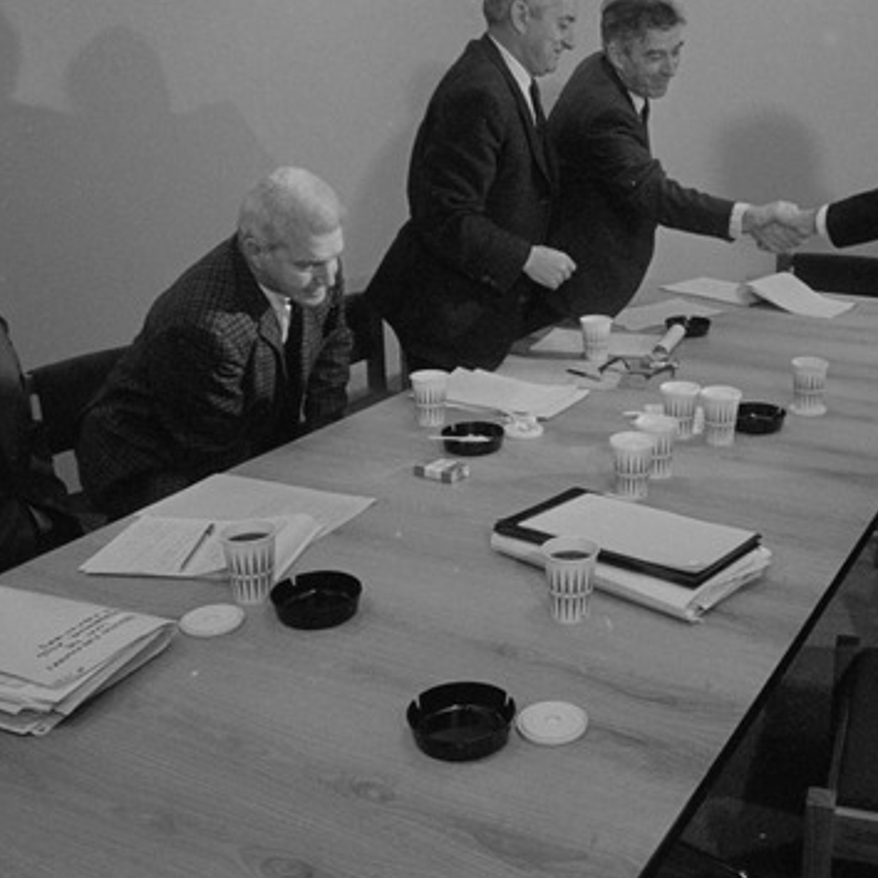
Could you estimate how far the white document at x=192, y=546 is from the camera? 1.76 meters
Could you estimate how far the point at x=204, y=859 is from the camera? 1.21 meters
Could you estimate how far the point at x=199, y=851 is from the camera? 1.21 meters
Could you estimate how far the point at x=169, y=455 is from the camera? 2.39 meters
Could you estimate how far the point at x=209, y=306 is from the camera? 2.40 meters
